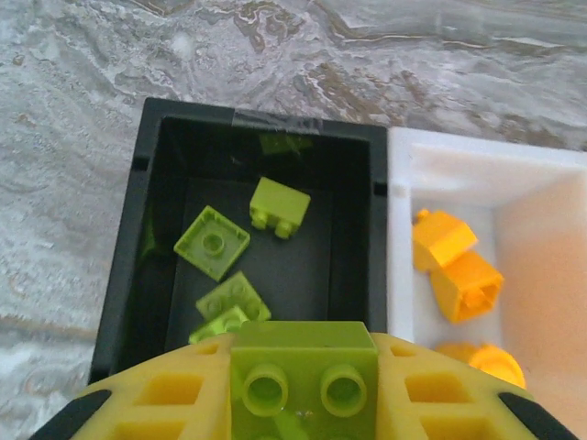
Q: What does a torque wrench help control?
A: How tightly a bolt is turned
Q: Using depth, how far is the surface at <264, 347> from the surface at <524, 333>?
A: ~221 millimeters.
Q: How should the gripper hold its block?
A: Grip it firmly by two opposite sides so it doesn't slip or twist.
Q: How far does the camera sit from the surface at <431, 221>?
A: ~234 millimeters.
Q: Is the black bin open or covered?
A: Open at the top
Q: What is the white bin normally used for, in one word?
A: Storage
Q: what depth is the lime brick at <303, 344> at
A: ~70 millimeters.
